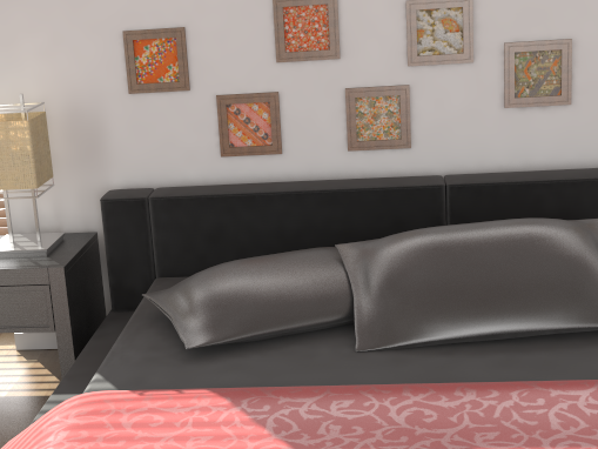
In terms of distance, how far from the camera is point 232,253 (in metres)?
3.27

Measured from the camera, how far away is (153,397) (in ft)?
7.53

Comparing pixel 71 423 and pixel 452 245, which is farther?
pixel 452 245

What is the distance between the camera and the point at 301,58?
3.28m

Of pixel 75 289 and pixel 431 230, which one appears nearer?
pixel 431 230

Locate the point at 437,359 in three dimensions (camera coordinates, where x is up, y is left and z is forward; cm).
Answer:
(-32, -33, 252)

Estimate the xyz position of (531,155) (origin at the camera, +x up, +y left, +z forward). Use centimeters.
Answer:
(22, -73, 333)

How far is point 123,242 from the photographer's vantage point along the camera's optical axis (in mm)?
3285

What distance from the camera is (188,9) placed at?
10.7 feet

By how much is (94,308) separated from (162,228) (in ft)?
1.20

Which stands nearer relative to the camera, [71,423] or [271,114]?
[71,423]

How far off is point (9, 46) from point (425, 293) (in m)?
1.63

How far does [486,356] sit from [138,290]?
1263 mm

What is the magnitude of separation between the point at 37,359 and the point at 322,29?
1455mm

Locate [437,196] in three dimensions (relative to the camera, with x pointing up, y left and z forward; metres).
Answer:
(0.08, -0.42, 3.19)

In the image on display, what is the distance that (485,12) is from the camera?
3.22 metres

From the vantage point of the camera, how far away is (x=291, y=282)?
2.76 m

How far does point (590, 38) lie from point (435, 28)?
0.47 meters

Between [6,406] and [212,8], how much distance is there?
1385mm

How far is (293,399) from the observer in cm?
224

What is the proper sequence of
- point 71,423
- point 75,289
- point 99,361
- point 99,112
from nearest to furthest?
point 71,423, point 99,361, point 75,289, point 99,112

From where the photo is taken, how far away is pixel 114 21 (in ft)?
10.8

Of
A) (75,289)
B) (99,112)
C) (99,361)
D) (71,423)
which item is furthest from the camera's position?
(99,112)
